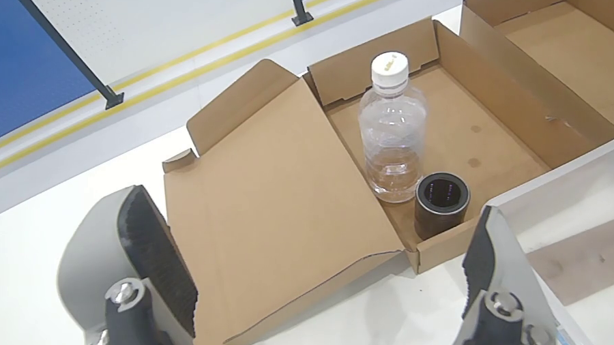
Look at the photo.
How wide is the bottle at (392, 117) where the fingers would close on it?
60 mm

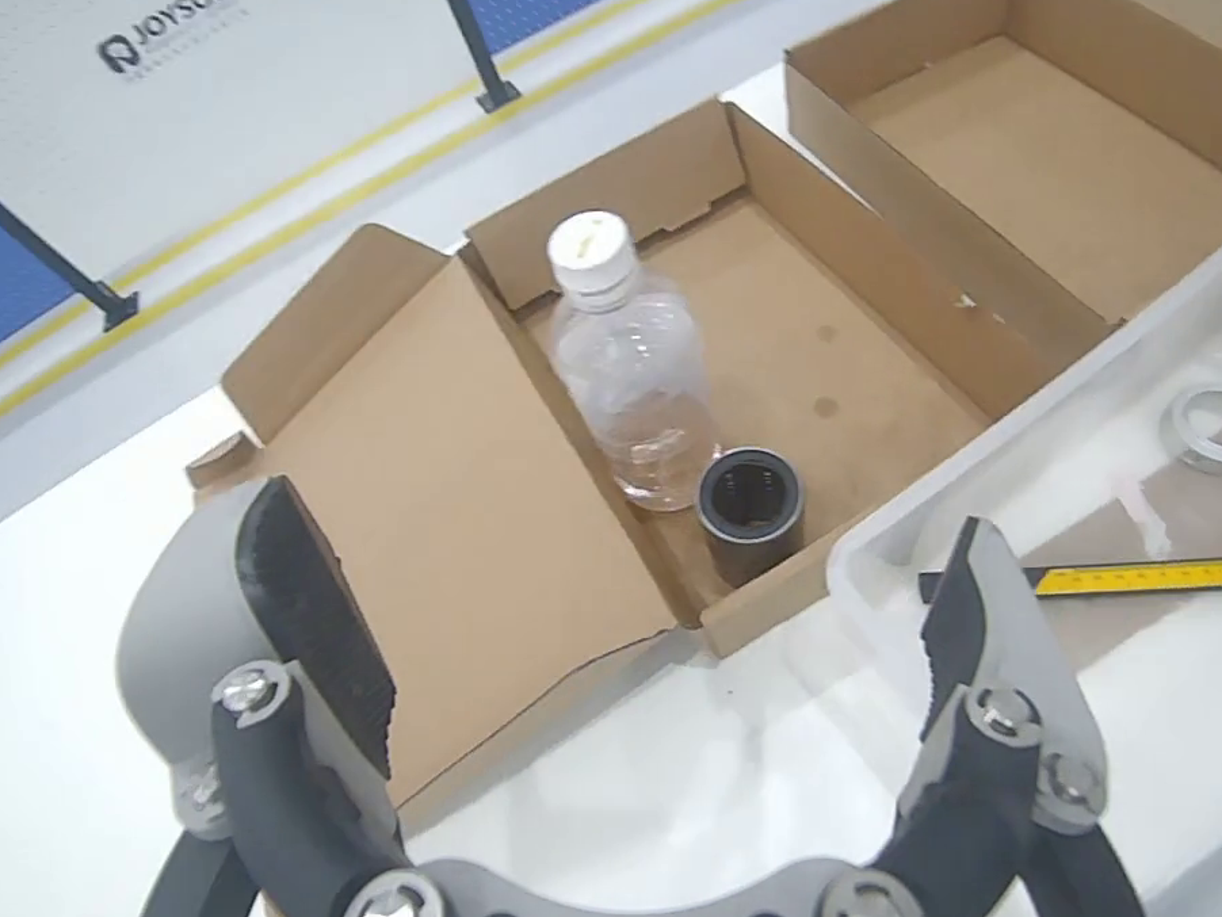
How wide is the white cap at (588, 248) where the fingers would close on it?
31 mm

